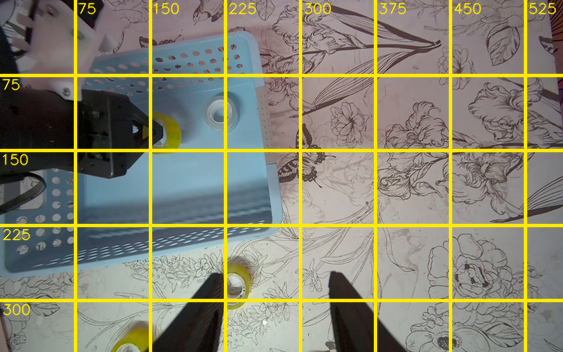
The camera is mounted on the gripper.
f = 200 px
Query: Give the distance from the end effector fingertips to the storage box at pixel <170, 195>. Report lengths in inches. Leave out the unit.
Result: 9.6
